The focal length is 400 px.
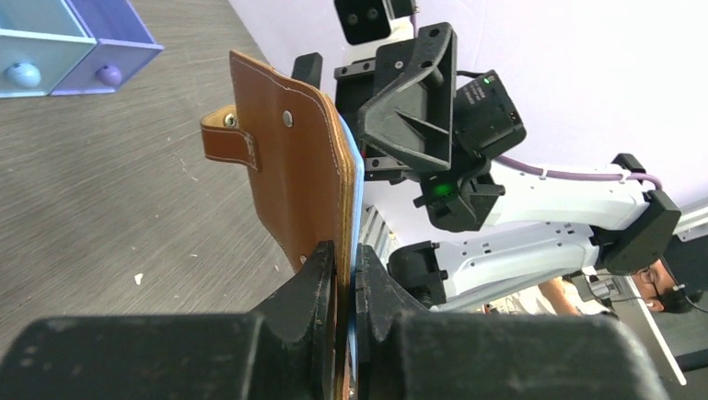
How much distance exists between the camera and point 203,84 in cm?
53.9

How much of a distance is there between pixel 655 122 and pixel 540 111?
0.636ft

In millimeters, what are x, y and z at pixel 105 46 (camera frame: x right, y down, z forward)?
(-199, -123, 313)

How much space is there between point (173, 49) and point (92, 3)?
153 mm

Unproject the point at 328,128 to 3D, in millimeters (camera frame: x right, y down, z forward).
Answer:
(-8, -23, 129)

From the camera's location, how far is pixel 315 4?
719 millimetres

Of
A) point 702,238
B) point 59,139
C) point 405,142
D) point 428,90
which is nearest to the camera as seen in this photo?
point 405,142

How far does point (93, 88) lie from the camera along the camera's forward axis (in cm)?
36.6

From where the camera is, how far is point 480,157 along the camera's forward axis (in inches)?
14.35

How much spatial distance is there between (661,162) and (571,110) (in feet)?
0.625

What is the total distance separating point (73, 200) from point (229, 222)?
0.167m

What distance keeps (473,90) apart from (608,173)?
0.217 m

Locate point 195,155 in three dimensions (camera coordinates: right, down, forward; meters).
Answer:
(-0.183, -0.051, 0.456)

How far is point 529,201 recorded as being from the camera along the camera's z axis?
1.363ft

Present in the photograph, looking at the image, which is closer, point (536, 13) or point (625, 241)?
point (625, 241)

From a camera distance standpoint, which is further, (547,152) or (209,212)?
(547,152)

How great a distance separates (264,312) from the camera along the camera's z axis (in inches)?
3.20

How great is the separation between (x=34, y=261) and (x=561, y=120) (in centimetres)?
77.5

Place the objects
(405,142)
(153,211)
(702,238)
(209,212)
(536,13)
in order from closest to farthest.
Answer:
(405,142) < (153,211) < (209,212) < (536,13) < (702,238)

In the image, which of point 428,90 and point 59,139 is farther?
point 59,139

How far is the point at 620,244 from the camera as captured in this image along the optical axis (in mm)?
465

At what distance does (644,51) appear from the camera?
661mm

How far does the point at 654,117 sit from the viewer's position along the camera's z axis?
69.6cm
